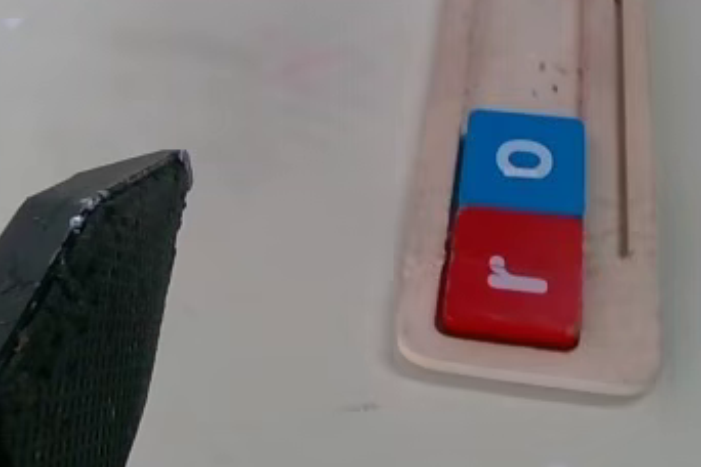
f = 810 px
Q1. How wide is the blue block at (523, 158) where the fingers would close on it? (Unit: m) Leave out the unit.
A1. 0.030

Q2. Tell me the distance between the wooden tray at (542, 25) and the blue block at (523, 158). (Unit: m) Leave out the unit.
A2. 0.055

Q3. Identify whichever of the wooden tray at (542, 25) and the blue block at (523, 158) lies farther from the camera.
A3. wooden tray

